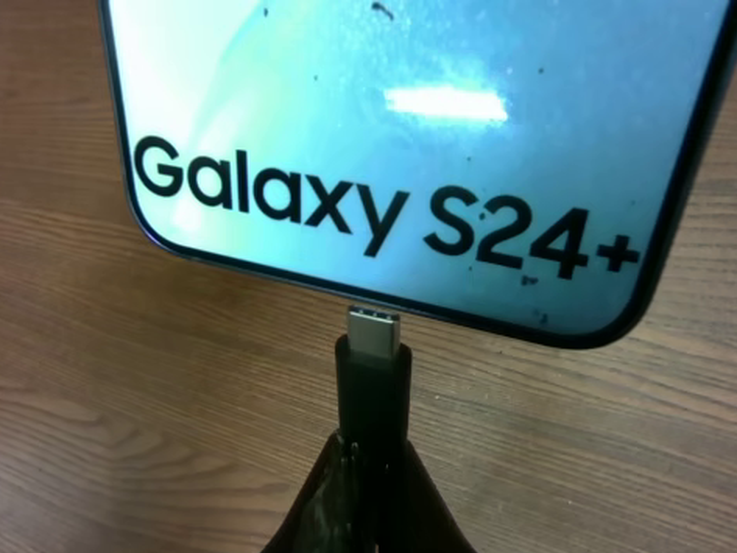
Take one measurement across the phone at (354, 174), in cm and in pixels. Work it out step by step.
Real size ≈ 7.0 cm
Endpoints: (125, 174), (694, 174)
Size in the image = 694 − 125 = 569 px
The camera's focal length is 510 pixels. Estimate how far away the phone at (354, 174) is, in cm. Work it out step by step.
Depth = focal length × real size / size in the image = 510 × 7.0 / 569 = 6.3 cm
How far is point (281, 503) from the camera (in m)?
0.361
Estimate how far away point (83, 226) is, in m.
0.472
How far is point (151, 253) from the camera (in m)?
0.442
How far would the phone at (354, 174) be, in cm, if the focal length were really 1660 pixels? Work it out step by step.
Depth = focal length × real size / size in the image = 1660 × 7.0 / 569 = 20.4 cm
